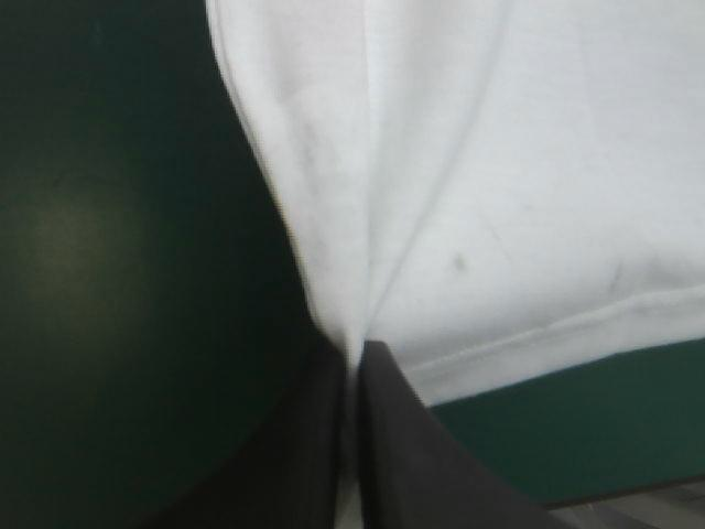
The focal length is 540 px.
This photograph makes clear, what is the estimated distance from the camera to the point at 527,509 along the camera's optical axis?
0.062 metres

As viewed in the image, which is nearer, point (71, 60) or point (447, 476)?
point (447, 476)

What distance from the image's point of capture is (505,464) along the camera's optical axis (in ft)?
0.578

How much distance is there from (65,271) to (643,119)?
0.179 meters

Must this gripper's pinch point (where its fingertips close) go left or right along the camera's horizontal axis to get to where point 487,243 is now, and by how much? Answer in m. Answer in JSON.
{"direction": "right", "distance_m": 0.040}

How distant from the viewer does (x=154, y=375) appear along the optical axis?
0.549 ft

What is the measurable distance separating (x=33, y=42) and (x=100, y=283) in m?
0.070

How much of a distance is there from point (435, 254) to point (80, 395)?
11.5 centimetres

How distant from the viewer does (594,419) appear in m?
0.175

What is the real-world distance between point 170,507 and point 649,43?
0.172 m

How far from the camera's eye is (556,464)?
0.177 m

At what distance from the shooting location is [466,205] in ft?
0.532

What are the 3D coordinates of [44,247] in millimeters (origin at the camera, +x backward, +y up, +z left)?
(-161, -3, 89)

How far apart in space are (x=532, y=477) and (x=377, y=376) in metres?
0.109

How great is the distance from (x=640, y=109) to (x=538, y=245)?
2.03 inches

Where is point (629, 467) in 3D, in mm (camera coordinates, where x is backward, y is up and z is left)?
(-178, -75, -91)

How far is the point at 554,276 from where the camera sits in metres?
0.165

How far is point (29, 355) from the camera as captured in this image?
6.48 inches

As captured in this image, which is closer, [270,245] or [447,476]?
[447,476]

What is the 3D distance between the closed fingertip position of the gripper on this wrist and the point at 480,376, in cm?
6.5

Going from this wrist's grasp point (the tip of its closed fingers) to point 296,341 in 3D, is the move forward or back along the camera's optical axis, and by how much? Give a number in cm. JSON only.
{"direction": "forward", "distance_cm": 4.7}

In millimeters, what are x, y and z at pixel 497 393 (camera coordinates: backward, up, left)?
(-172, -49, -47)

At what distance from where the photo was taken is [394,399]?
90mm

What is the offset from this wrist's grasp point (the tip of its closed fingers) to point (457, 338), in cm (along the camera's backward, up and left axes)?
(-4.3, 0.1, -3.1)

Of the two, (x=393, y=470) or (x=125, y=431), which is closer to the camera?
(x=393, y=470)
